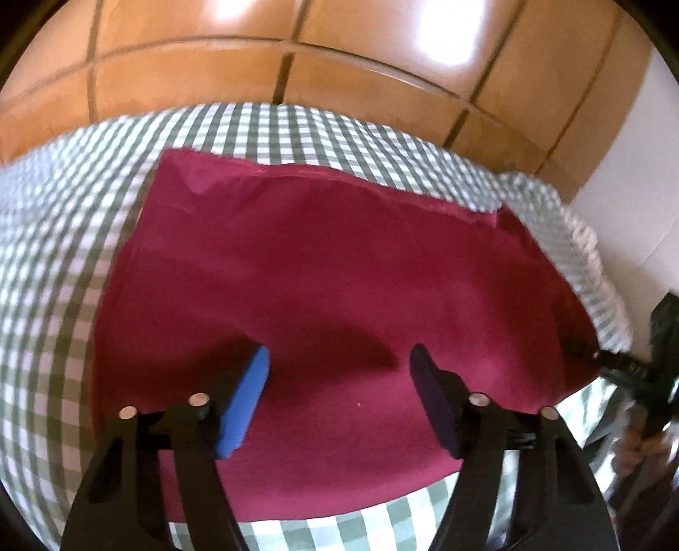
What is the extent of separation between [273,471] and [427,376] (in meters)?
0.072

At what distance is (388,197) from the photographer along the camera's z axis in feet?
0.711

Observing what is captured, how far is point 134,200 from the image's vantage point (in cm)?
18.7

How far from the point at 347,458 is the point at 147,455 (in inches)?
3.04

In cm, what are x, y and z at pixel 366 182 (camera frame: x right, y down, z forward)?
(2.5, -8.7, 21.9)

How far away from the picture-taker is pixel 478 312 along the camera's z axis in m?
0.164

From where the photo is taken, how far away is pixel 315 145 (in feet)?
1.014

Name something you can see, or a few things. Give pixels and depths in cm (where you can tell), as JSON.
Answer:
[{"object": "green checked bedspread", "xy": [55, 271]}, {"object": "crimson garment", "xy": [331, 271], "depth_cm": 14.8}, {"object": "wooden headboard", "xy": [254, 42]}]

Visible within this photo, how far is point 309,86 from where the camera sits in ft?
1.195

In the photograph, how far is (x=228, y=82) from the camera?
0.321m

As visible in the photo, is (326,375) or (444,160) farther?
(444,160)

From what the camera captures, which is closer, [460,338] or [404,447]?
[404,447]

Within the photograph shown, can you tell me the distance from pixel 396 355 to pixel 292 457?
0.232ft

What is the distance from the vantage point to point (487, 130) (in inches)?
18.97

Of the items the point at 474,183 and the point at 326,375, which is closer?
the point at 326,375

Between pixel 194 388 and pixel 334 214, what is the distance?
14.0 cm

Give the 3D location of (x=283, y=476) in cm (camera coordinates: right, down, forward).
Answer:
(-2.1, 7.7, 8.1)

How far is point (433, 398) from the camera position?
8.6 centimetres
